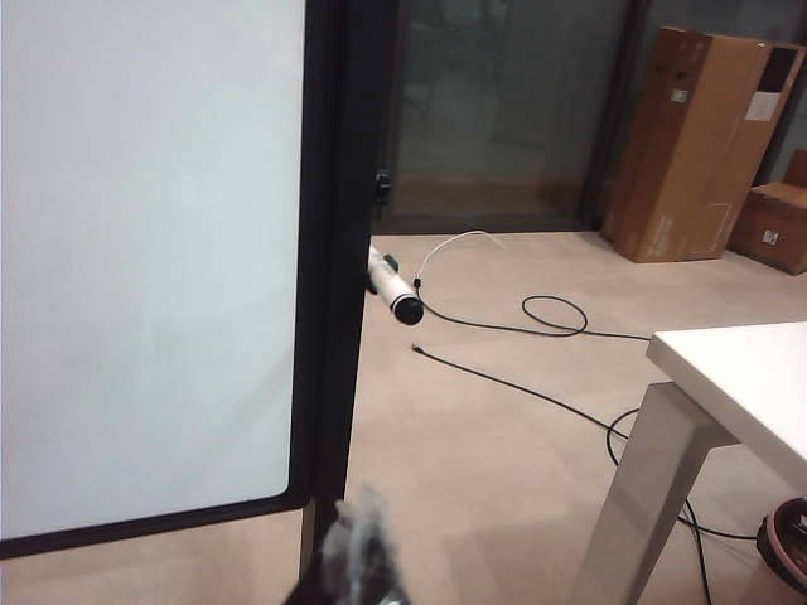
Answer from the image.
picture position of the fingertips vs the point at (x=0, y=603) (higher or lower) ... Higher.
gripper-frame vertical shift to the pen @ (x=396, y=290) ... 7 centimeters down.
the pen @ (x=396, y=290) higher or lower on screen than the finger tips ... Higher.
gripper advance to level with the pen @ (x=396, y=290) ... 19 centimeters.
